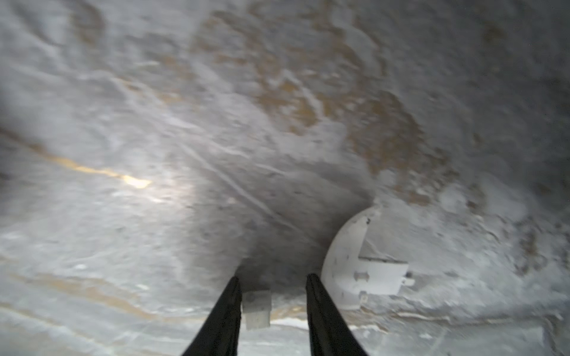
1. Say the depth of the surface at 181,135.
About 3.0 inches
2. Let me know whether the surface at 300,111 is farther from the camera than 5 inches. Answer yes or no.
No
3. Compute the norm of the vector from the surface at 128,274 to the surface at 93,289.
About 0.7 inches
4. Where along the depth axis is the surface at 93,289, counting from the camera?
About 3.5 inches
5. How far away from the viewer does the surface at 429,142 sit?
About 3.6 inches
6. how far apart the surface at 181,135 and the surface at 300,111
About 1.8 inches
